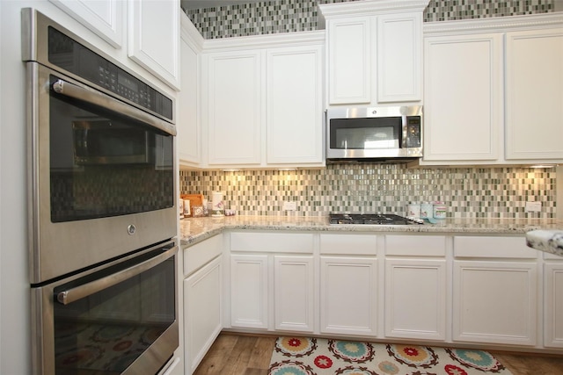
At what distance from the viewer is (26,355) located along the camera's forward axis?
2.05 feet

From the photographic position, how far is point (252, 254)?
197 centimetres

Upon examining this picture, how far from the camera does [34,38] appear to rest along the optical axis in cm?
62

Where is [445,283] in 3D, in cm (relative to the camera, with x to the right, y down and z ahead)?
(112, 65, 181)

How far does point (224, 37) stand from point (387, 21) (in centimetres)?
151

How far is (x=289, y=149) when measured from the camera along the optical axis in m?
2.18

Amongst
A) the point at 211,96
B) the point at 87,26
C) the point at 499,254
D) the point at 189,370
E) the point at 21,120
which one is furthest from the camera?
the point at 211,96

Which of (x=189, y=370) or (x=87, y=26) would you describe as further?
(x=189, y=370)

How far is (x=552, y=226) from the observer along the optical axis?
1913mm

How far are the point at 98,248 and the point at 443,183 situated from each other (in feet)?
8.15

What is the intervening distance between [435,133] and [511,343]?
152 cm

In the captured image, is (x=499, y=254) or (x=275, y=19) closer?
(x=499, y=254)

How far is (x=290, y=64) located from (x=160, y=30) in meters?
1.20

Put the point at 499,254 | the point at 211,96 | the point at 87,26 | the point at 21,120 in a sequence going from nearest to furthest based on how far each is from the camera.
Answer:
the point at 21,120 < the point at 87,26 < the point at 499,254 < the point at 211,96

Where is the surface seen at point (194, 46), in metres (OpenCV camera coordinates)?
(-0.69, -1.12, 2.10)

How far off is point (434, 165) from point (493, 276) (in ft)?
2.81

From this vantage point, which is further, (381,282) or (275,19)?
(275,19)

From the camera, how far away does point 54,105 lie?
26.1 inches

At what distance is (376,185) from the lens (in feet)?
7.77

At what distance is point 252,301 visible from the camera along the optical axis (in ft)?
6.46

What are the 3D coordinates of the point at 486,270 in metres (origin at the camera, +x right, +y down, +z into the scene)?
(1.38, 0.56, 1.78)

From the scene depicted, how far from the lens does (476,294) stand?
179 cm

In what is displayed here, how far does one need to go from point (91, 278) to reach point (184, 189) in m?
1.86
